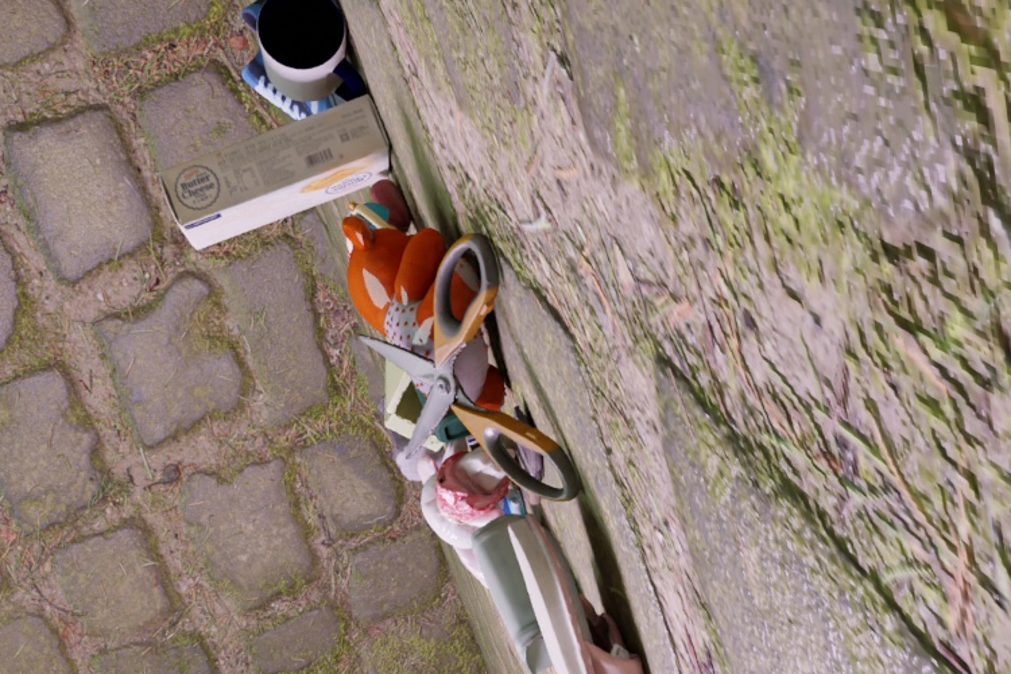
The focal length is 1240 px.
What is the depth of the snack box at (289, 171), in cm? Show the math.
Edges: (173, 212), (386, 133)
Actual span across the line of sight ≈ 21.5 cm
Span in the image = √((386 − 173)² + (212 − 133)²) = 227 px
Distance = focal length × actual span / span in the image = 1240 × 21.5 / 227 = 117.4 cm
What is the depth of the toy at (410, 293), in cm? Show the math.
Edges: (346, 278), (500, 278)
Actual span across the line of sight ≈ 12.3 cm
Span in the image = 500 − 346 = 154 px
Distance = focal length × actual span / span in the image = 1240 × 12.3 / 154 = 99.0 cm
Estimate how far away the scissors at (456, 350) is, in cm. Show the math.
Edges: (461, 236), (559, 501)
Actual span across the line of sight ≈ 20.1 cm
Span in the image = √((559 − 461)² + (501 − 236)²) = 283 px
Distance = focal length × actual span / span in the image = 1240 × 20.1 / 283 = 88.1 cm
